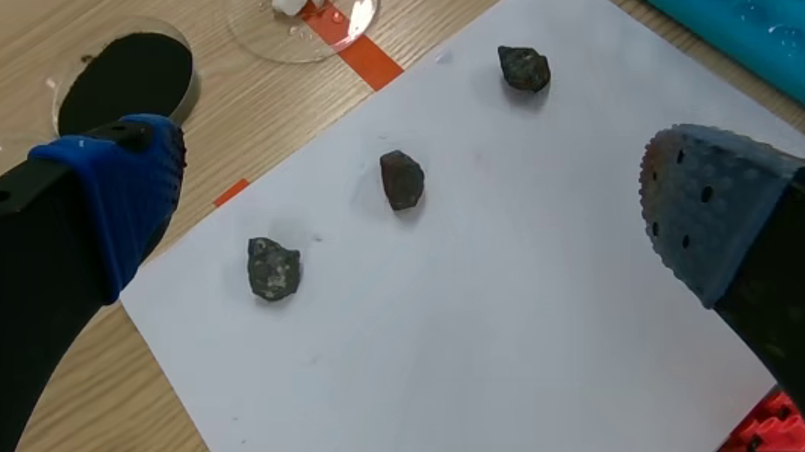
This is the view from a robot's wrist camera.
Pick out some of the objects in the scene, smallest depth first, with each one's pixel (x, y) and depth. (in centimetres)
- dark rock: [274, 271]; 25.8 cm
- dark rock: [403, 180]; 27.1 cm
- dark rock: [522, 68]; 29.3 cm
- petri dish with black powder: [133, 65]; 33.8 cm

